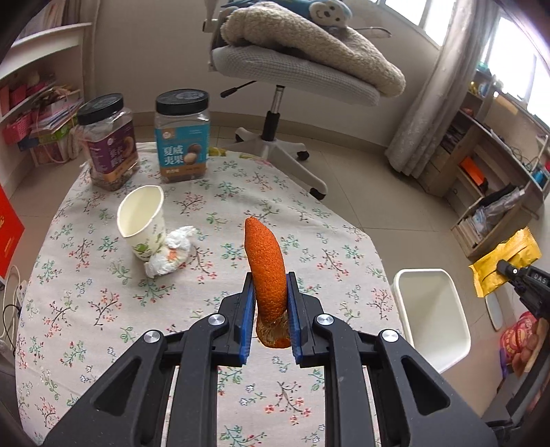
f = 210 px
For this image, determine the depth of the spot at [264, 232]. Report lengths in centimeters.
It's 12.2 cm away.

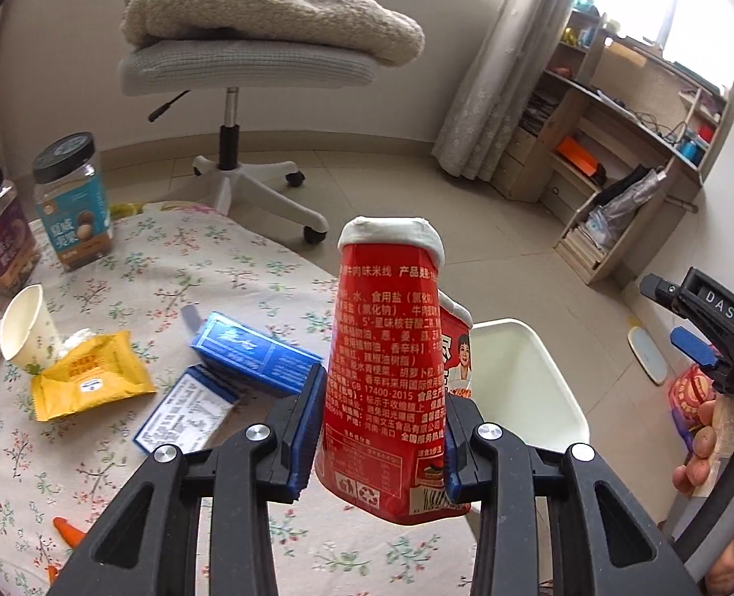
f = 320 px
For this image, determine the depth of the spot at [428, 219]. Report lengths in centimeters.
It's 107.2 cm away.

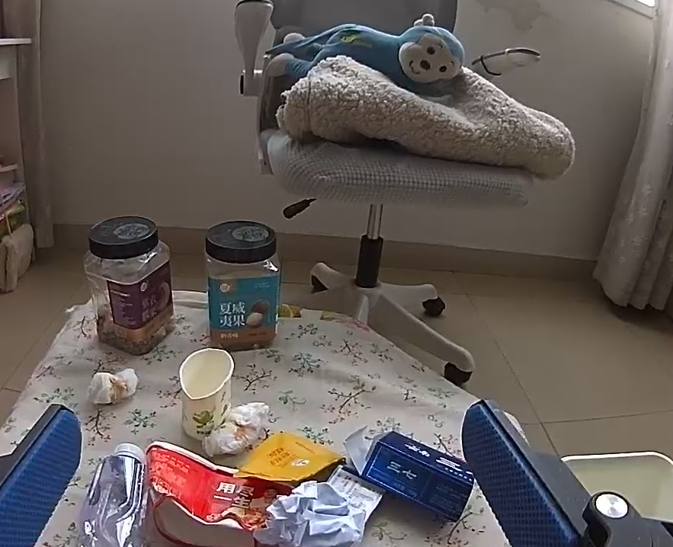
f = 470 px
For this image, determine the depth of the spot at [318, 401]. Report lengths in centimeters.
It's 55.6 cm away.

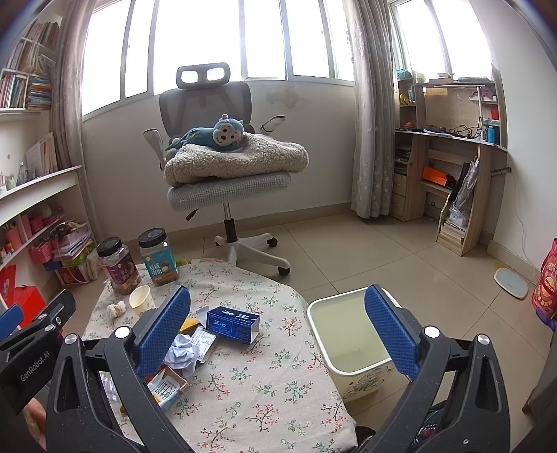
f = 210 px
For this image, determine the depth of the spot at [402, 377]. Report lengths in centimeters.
It's 46.2 cm away.

